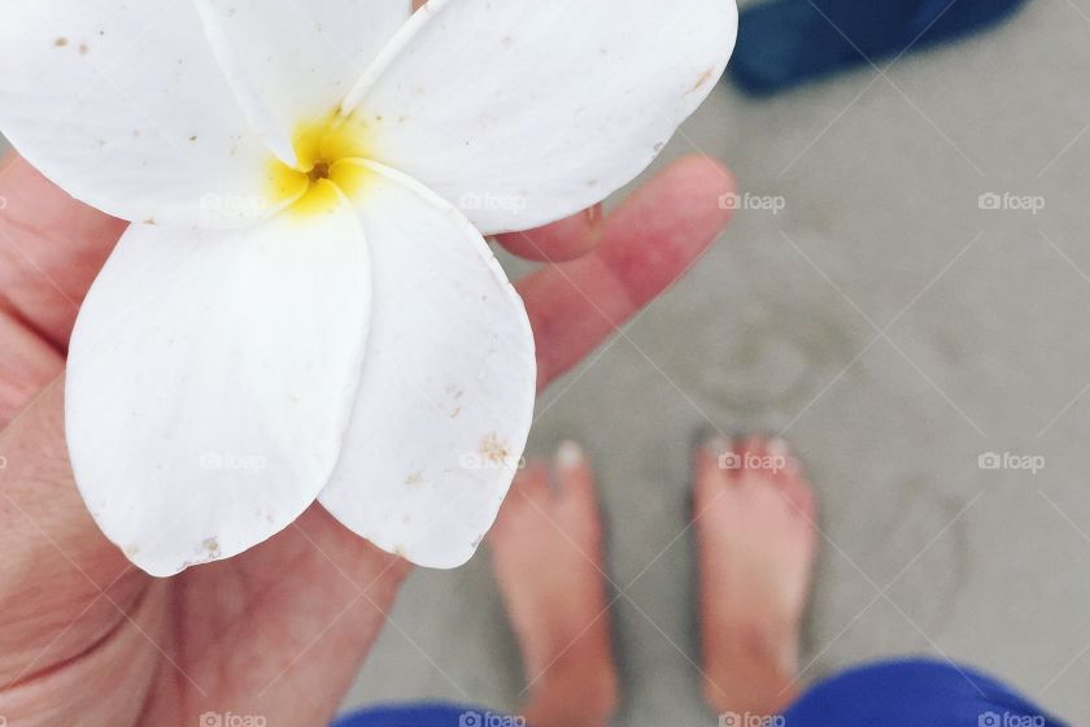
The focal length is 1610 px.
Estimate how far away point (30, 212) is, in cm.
25.5
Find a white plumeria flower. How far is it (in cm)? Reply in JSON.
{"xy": [306, 169], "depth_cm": 20.0}
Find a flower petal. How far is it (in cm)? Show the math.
Location: (434, 379)
Endpoints: (430, 192), (434, 566)
Size in the image = √((434 - 430)² + (566 - 192)²) = 374 px
Actual size ≈ 4.5 cm
Distance = focal length × actual size / size in the image = 1610 × 4.5 / 374 = 19.4 cm
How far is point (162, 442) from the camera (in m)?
0.19
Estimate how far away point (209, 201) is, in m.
0.19
